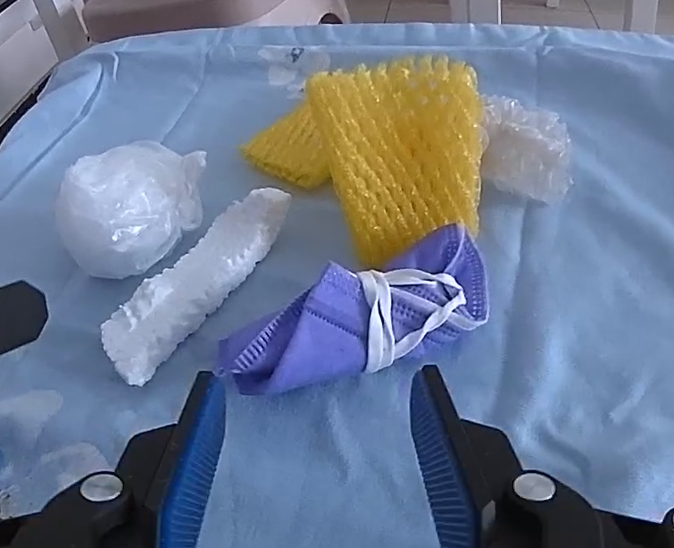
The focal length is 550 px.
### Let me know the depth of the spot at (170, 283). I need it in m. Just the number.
0.216

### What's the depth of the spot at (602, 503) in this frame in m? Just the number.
0.144

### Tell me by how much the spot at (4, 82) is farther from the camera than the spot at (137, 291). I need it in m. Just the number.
1.022

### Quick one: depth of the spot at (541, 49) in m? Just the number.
0.283

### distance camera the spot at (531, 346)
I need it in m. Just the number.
0.188

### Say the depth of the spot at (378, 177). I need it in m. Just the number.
0.199

